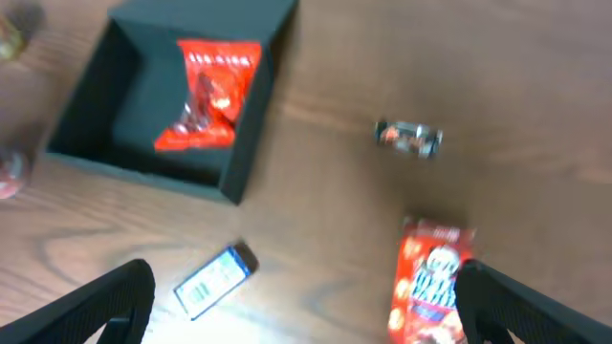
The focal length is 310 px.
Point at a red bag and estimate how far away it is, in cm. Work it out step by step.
Position in the image: (222, 62)
Edge pixels: (197, 147), (221, 42)
Span in the image = √((221 − 197)² + (147 − 42)²) = 108 px
Real span ≈ 12.9 cm
Distance = focal length × real span / span in the image = 310 × 12.9 / 108 = 37.0 cm
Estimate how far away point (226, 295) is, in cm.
34.8
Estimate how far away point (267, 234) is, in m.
0.368
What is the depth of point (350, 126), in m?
0.409
